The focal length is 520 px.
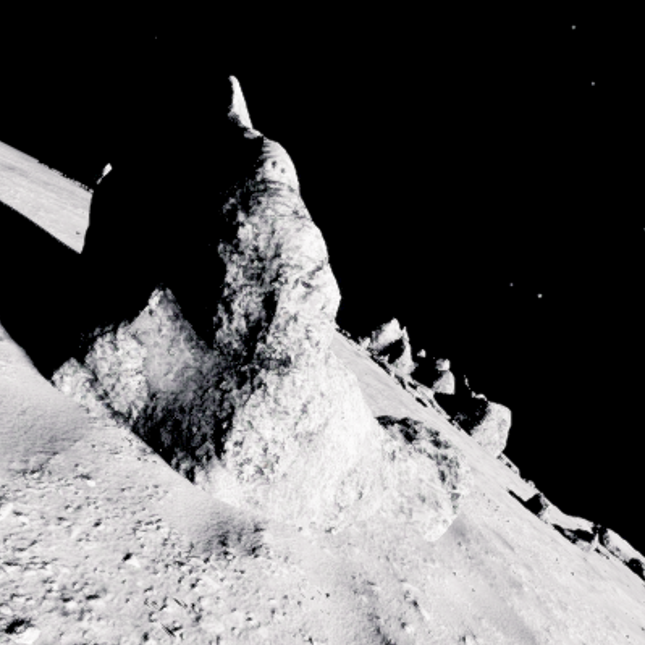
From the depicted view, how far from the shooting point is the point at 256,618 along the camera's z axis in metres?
2.37

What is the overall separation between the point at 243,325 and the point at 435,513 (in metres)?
3.12

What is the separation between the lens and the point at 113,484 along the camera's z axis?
8.69 ft

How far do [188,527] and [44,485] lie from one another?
786 millimetres

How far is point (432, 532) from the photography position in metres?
5.05

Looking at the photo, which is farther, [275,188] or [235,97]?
[235,97]

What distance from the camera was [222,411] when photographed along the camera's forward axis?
3276 millimetres

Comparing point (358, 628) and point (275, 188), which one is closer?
point (358, 628)

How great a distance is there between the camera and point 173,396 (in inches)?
131

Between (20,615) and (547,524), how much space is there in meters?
12.1

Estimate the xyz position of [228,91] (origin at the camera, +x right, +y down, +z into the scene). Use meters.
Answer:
(-0.80, -1.92, 4.38)

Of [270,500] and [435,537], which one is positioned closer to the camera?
[270,500]

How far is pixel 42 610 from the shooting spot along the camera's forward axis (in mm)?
1702

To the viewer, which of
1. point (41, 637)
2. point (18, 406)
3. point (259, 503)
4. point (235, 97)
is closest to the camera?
point (41, 637)

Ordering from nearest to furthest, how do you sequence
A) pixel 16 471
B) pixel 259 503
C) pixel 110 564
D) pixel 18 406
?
pixel 110 564, pixel 16 471, pixel 18 406, pixel 259 503

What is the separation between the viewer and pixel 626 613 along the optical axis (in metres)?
7.73

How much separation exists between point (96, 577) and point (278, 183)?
2612 mm

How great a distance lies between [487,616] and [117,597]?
335cm

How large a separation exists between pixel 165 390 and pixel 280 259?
3.75 ft

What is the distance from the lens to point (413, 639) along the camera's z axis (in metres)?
3.10

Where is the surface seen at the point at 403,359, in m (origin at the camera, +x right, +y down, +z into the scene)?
(4.70, 2.31, 31.05)

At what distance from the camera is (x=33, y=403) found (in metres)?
2.88

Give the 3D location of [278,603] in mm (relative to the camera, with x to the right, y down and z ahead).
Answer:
(-230, 1456, 2589)
